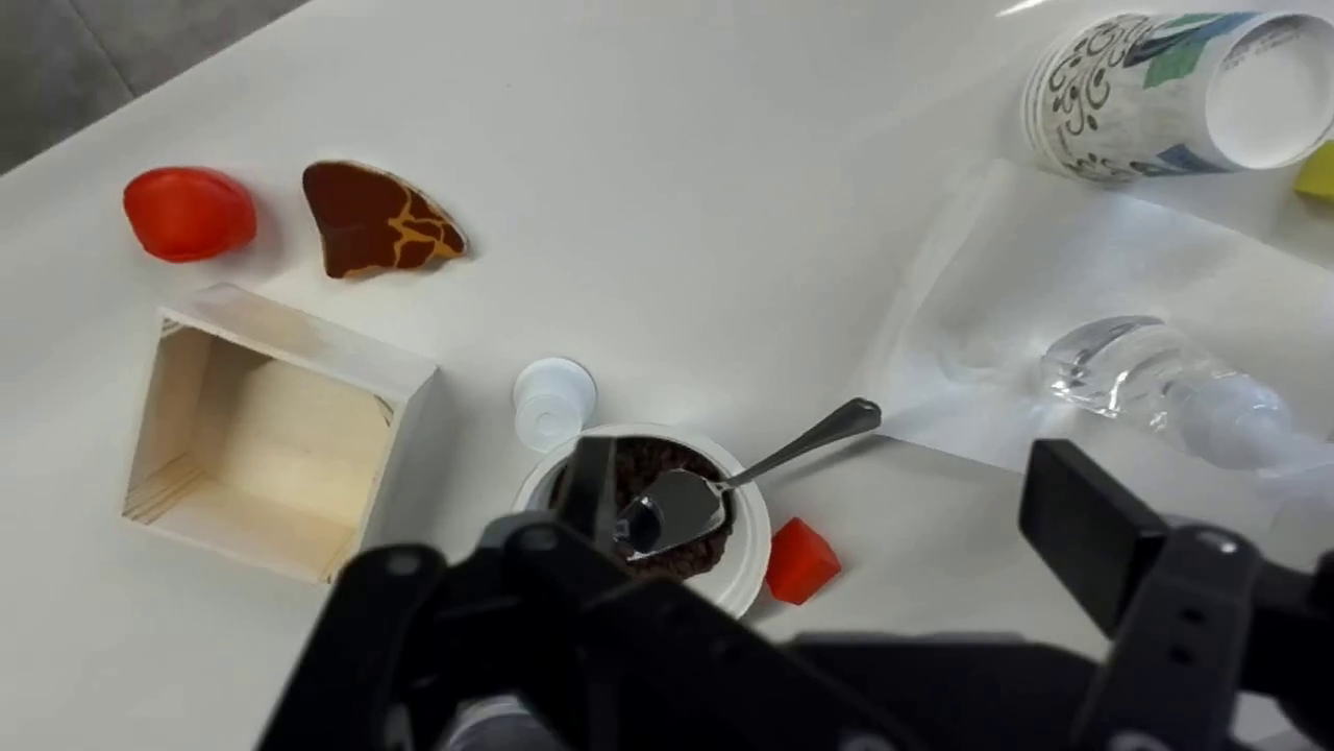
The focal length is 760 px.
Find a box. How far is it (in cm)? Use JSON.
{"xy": [285, 426], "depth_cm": 48.0}
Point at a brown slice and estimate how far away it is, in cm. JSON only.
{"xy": [387, 227], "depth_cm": 43.5}
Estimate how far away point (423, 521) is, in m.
0.505
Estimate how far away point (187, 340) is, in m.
0.427
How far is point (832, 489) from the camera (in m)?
0.504
